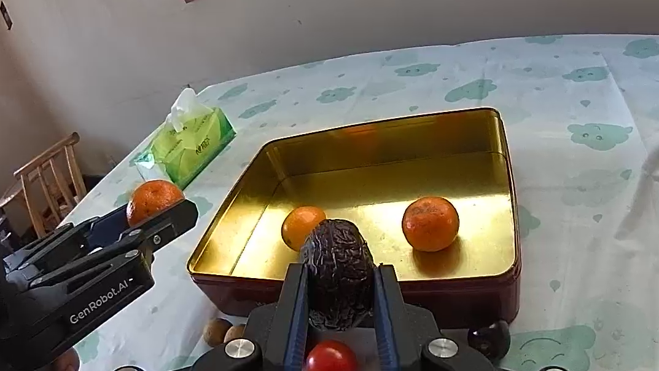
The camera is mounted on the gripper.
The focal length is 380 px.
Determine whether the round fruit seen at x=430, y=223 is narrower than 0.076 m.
Yep

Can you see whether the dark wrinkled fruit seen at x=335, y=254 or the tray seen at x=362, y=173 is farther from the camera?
The tray

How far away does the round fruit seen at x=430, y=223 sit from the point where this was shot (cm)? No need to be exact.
26 cm

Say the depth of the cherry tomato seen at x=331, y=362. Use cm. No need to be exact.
20 cm

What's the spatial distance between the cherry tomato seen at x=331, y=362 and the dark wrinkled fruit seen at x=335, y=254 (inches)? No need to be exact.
5 in

